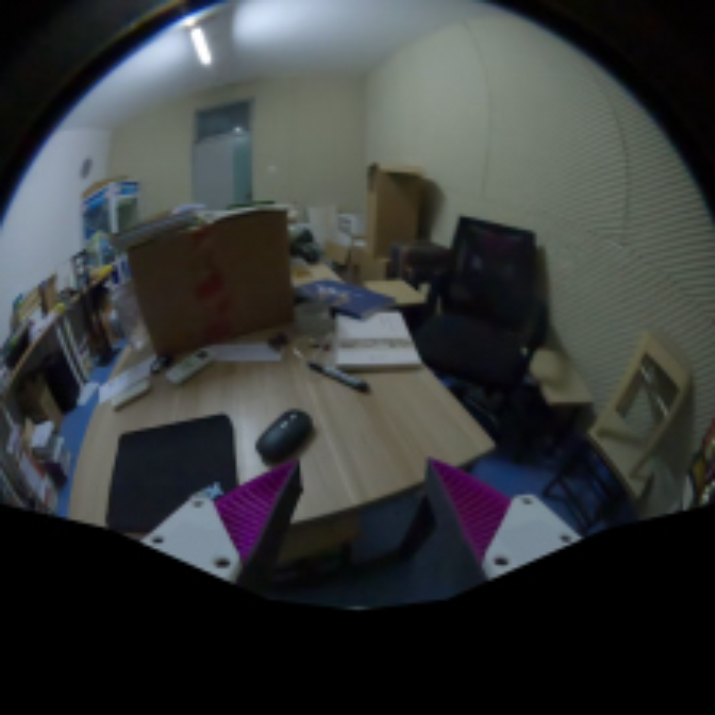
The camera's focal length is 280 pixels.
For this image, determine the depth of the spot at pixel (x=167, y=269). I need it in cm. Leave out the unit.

50.8

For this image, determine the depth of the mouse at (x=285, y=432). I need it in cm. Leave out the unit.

39.3

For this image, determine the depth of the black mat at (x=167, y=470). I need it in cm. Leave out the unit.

33.6

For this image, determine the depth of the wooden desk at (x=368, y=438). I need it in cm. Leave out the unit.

42.1

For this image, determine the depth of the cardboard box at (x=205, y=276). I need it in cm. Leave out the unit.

56.6

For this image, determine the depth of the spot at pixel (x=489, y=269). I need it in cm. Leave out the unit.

129.0

